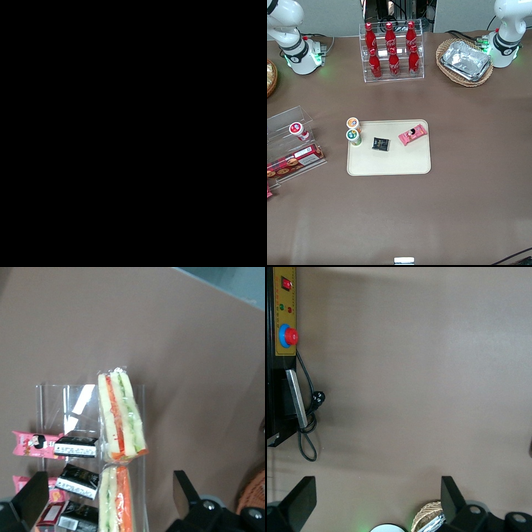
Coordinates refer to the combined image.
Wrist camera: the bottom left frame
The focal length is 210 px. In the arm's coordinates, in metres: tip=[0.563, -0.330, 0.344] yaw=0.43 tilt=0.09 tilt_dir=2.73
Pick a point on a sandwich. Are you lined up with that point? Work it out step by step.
Sandwich: at (120, 419)
Going straight down, the gripper lands at: (124, 437)
Gap right in the picture ≈ -0.006 m
Gap up in the picture ≈ 0.019 m
Picture right, in the arm's axes = (cos(yaw), sin(yaw)) = (cos(0.43), sin(0.43)) = (0.909, 0.417)
Picture up, in the arm's axes = (-sin(yaw), cos(yaw)) = (-0.417, 0.909)
Move = gap right × picture right + gap up × picture up = -0.006 × (0.909, 0.417) + 0.019 × (-0.417, 0.909) = (-0.013, 0.015) m
Target = tip + move = (0.563, -0.330) + (-0.013, 0.015) = (0.550, -0.315) m
Distance to move = √((-0.013)² + 0.015²) = 0.01985 m
Lined up (within 0.02 m)? 0.01985 < 0.02, so yes
